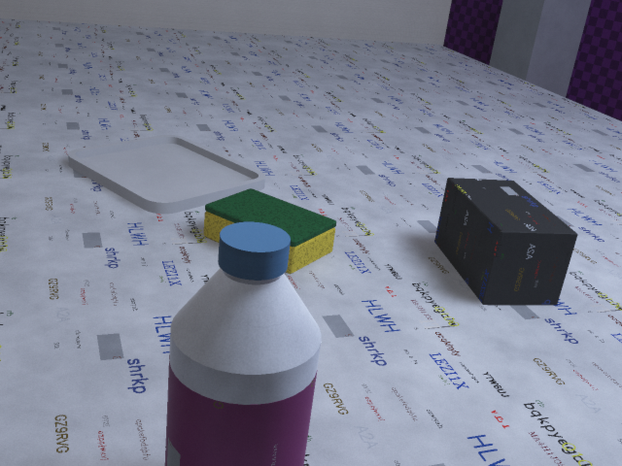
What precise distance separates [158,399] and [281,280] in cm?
17.2

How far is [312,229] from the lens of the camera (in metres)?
0.617

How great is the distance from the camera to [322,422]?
436 millimetres

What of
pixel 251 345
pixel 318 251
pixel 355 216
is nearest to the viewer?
pixel 251 345

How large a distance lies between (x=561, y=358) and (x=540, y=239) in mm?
98

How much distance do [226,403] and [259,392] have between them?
0.047 feet

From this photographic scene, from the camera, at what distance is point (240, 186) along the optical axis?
74.8 cm

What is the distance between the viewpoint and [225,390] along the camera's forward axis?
0.297 meters

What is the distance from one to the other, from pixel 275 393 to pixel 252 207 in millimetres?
358

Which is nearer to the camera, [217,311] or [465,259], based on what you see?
[217,311]

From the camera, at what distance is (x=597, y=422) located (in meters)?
0.467

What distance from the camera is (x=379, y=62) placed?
1.526 metres

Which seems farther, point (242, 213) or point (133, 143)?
point (133, 143)

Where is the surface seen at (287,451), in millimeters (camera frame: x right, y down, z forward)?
(-11, 98, 322)

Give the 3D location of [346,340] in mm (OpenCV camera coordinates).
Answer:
(26, 78, 523)

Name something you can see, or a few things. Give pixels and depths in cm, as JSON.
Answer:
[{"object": "sponge", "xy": [280, 214], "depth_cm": 64.0}, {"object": "box", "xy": [503, 242], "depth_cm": 57.2}]

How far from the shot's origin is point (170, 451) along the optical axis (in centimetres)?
33.1

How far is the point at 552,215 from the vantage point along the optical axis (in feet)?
2.012
